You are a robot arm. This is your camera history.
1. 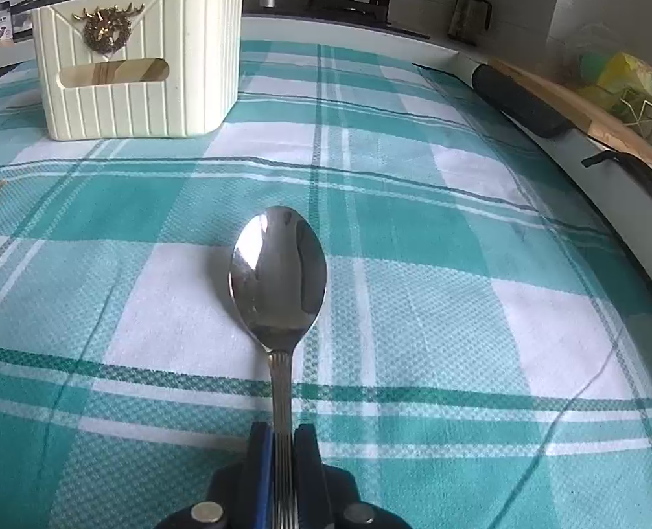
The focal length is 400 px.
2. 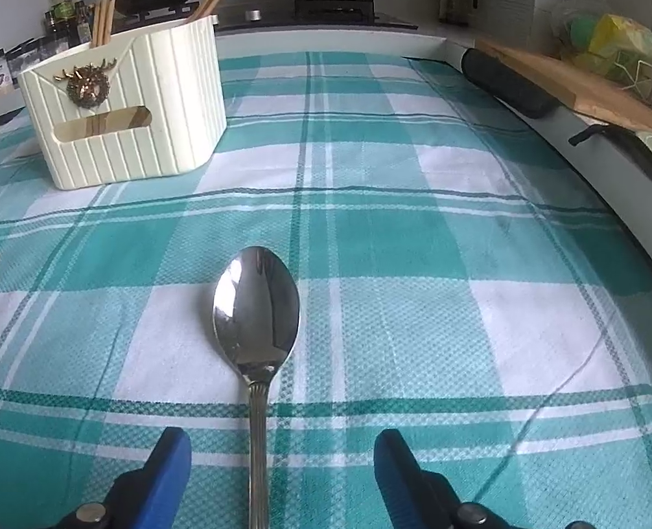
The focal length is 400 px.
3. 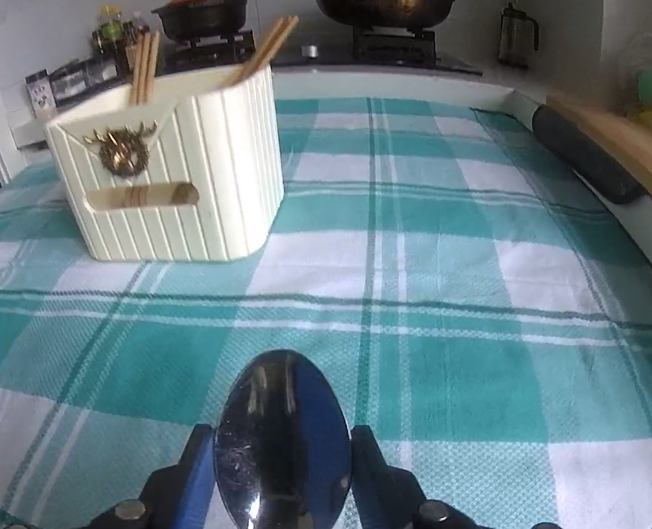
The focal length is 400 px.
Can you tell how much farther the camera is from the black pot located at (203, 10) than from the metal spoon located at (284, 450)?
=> 65.7 cm.
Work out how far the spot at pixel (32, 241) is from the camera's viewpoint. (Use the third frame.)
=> 34.3 cm.
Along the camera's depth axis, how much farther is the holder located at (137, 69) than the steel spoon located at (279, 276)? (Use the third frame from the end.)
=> 8.3 cm.
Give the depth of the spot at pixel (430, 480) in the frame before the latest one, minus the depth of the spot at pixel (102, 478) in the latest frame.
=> -6.9 cm.
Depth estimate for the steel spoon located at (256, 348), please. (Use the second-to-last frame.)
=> 17.4 cm.
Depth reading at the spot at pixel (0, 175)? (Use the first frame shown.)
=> 23.2 cm.
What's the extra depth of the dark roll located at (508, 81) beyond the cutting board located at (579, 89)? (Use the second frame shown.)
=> 9.8 cm.
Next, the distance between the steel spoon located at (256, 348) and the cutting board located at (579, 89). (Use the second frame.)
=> 41.9 cm.
